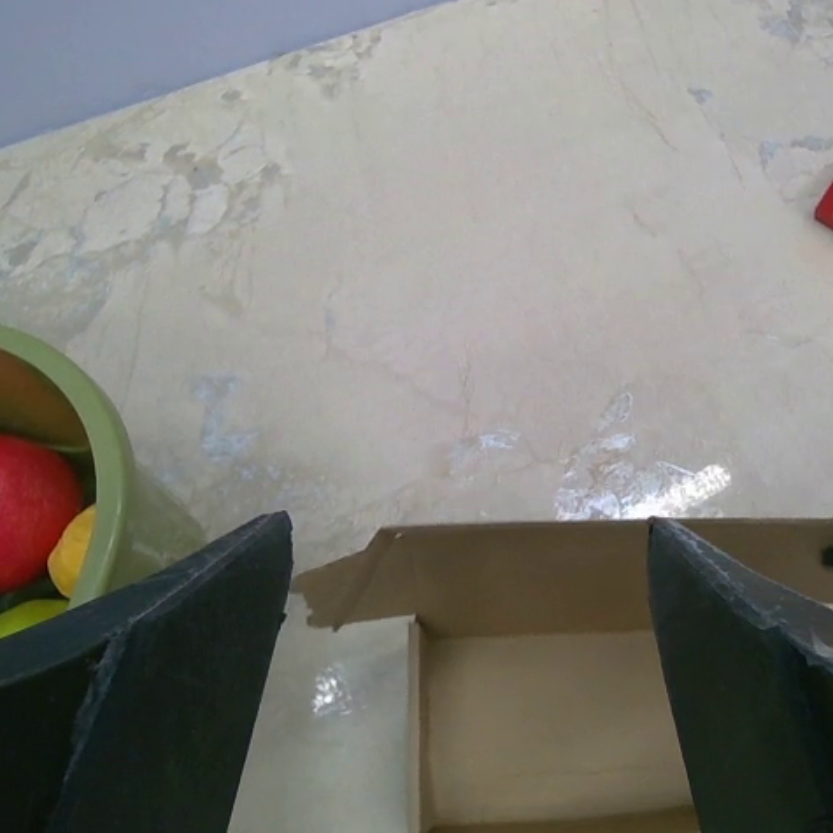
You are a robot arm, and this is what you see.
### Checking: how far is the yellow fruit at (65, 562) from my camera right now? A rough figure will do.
Approximately 29 centimeters.

